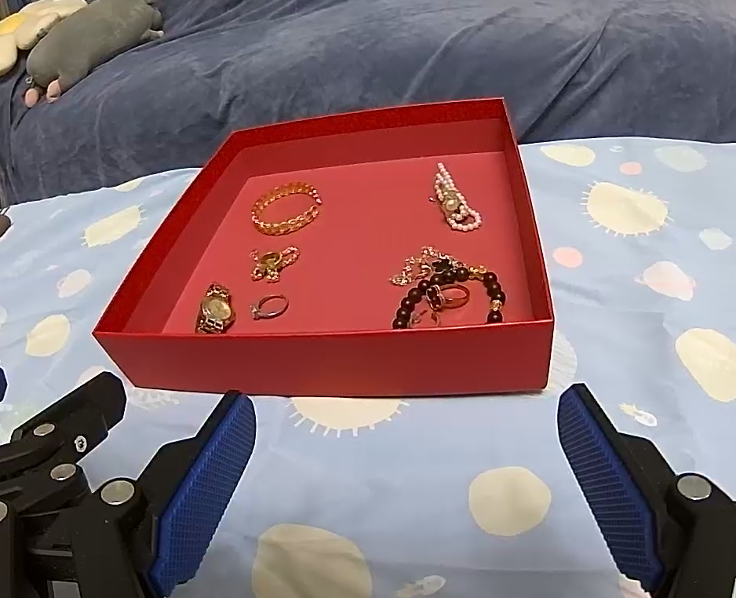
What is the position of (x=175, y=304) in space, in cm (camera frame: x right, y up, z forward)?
(-13.5, -0.5, 32.0)

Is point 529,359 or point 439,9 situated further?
point 439,9

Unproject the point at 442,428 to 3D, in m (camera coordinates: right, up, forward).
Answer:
(0.035, -0.061, 0.222)

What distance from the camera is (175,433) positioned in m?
0.244

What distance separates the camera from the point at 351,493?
8.08 inches

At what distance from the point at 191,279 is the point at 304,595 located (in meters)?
0.238

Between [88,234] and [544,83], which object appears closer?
[88,234]

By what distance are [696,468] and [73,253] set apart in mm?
502

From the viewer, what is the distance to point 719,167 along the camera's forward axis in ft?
1.054

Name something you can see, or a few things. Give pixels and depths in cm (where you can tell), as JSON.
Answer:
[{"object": "ring", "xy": [271, 307]}, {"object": "pearl bracelet", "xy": [455, 205]}, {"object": "gold watch", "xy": [215, 311], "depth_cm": 29.3}, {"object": "small gold chain", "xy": [272, 262]}, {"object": "red open box", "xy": [323, 364], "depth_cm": 22.3}, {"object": "gold bangle", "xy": [287, 209]}]

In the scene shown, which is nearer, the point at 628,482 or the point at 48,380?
the point at 628,482

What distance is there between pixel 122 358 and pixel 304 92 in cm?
68.6

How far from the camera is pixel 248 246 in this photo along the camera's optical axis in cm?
35.6

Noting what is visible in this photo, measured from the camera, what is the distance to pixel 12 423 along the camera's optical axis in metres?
0.260

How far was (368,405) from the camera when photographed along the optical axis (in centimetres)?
23.8

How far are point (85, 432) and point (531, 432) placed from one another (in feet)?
0.599

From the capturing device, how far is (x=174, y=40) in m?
1.043

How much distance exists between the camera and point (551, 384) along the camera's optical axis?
8.88 inches
